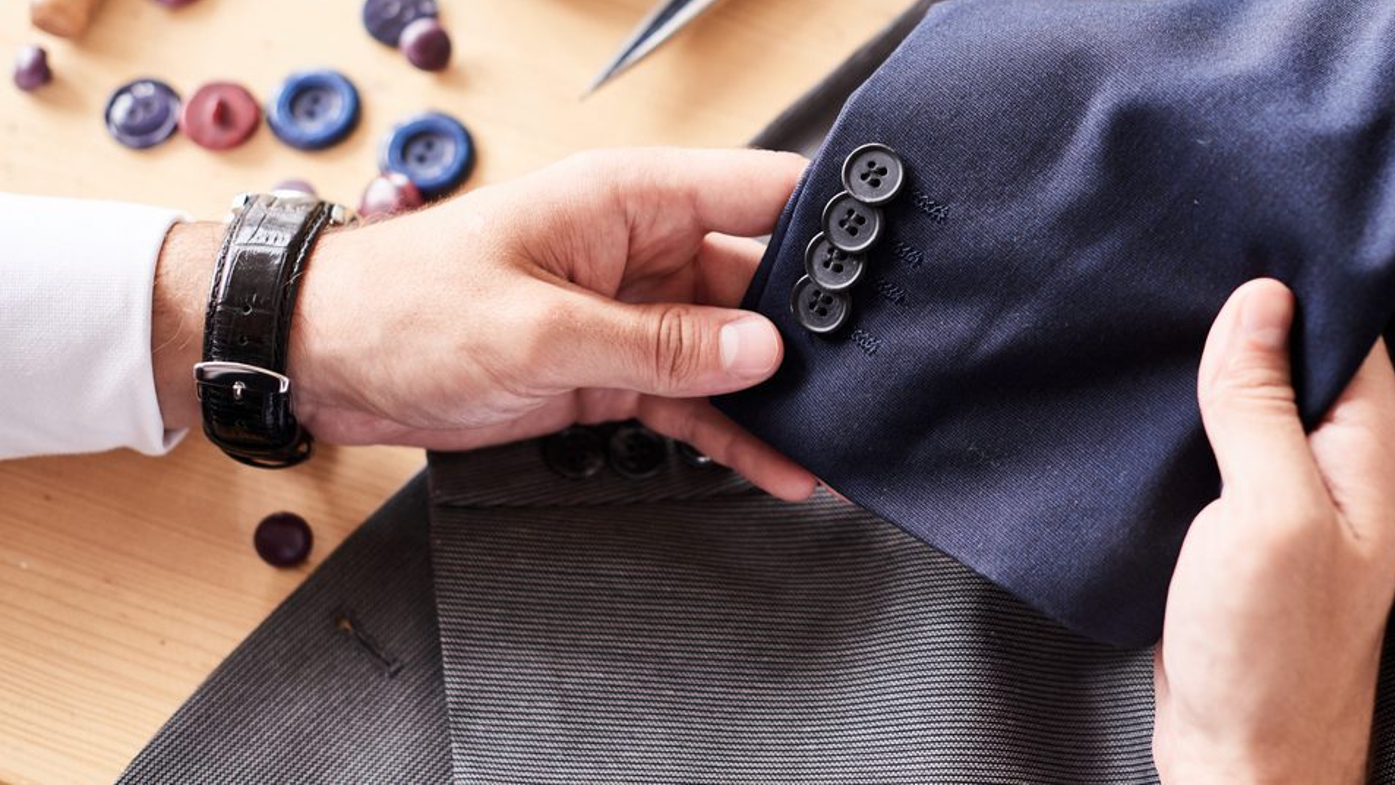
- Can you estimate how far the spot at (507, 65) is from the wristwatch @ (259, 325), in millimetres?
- approximately 115 mm
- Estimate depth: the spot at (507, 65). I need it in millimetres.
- approximately 623 mm
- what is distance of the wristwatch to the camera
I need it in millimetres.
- approximately 550 mm
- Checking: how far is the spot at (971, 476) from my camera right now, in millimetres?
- approximately 515 mm
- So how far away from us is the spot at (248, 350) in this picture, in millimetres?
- approximately 550 mm
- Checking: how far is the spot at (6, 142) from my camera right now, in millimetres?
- approximately 612 mm
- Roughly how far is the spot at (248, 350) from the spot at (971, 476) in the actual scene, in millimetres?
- approximately 196 mm
